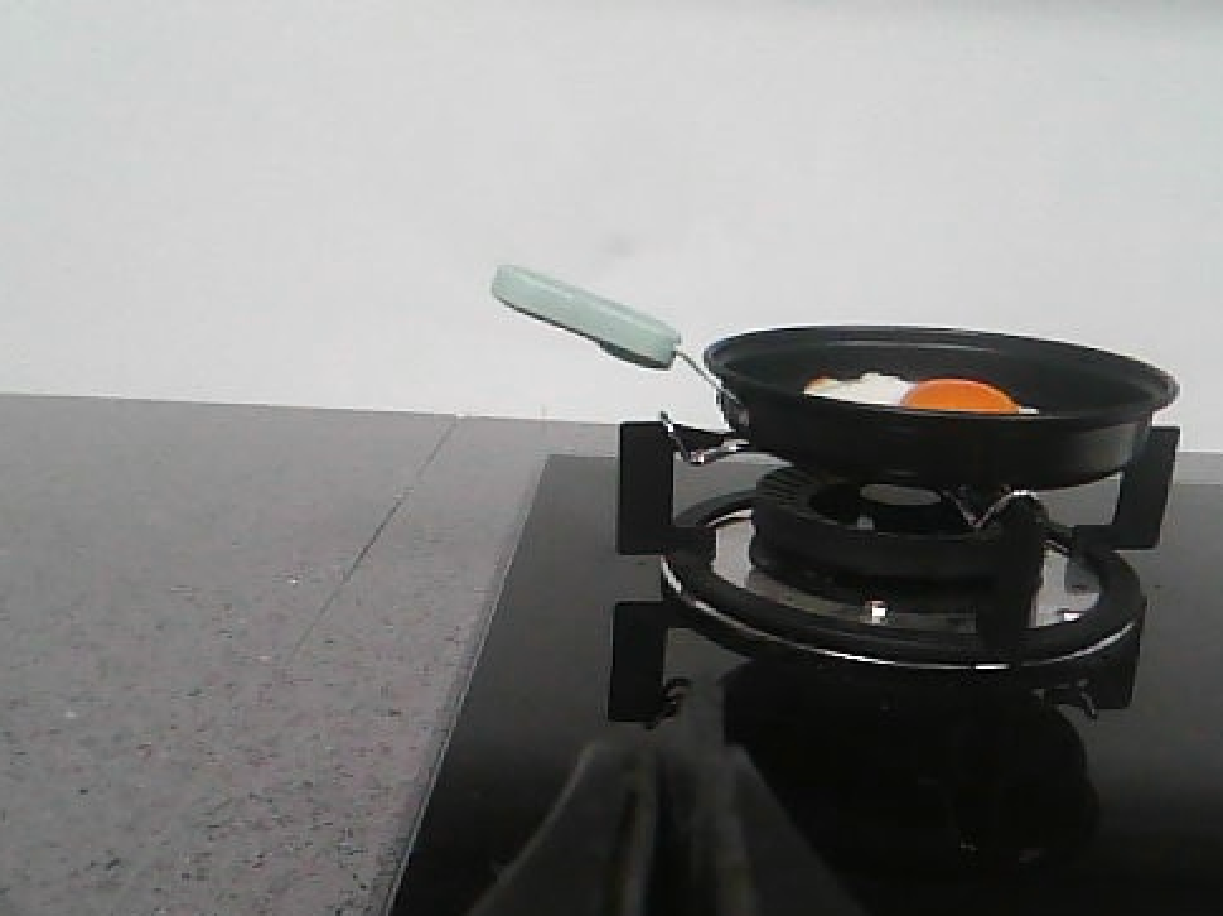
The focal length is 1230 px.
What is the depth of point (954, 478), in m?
0.381
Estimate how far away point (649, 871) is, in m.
0.103
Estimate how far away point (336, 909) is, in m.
0.274
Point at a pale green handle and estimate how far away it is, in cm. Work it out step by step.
Position in the image: (586, 314)
Edge pixels: (495, 273), (678, 358)
Size in pixels = sqrt((678 - 495)^2 + (358 - 273)^2) = 202 px
Real size: about 6.5 cm
Depth = focal length * real size / size in pixels = 1230 * 6.5 / 202 = 39.6 cm
